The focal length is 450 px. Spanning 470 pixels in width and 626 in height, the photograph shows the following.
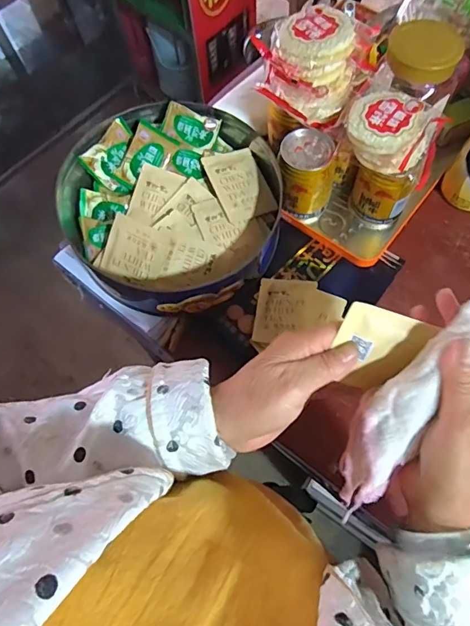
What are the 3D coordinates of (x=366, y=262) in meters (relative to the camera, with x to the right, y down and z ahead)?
(0.148, -0.058, 0.487)

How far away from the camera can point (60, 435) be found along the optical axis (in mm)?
294

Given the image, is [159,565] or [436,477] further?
[436,477]

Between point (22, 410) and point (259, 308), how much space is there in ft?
0.786

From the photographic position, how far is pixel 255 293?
477 mm

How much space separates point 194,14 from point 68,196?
93.6 centimetres

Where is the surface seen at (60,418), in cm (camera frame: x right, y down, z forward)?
(-11.1, 6.7, 30.1)

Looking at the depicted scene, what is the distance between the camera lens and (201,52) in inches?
49.06

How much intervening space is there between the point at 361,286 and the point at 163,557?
349mm

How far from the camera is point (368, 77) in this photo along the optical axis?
1.412ft

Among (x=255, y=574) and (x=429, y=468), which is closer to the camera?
(x=255, y=574)

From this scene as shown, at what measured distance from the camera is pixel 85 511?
0.205m

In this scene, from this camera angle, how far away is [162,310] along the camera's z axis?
0.446 meters

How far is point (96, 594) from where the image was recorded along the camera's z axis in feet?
0.607

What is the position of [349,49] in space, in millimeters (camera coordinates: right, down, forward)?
(105, -242, 391)

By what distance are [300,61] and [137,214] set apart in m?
0.218

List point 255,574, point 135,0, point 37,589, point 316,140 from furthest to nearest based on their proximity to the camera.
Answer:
1. point 135,0
2. point 316,140
3. point 255,574
4. point 37,589

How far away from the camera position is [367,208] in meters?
0.482

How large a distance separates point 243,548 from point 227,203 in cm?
33.0

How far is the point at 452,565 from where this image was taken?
0.248 metres

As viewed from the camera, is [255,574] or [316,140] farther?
[316,140]

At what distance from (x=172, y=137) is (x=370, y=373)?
335 millimetres

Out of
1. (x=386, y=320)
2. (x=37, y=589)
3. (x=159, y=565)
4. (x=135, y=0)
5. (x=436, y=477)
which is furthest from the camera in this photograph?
(x=135, y=0)
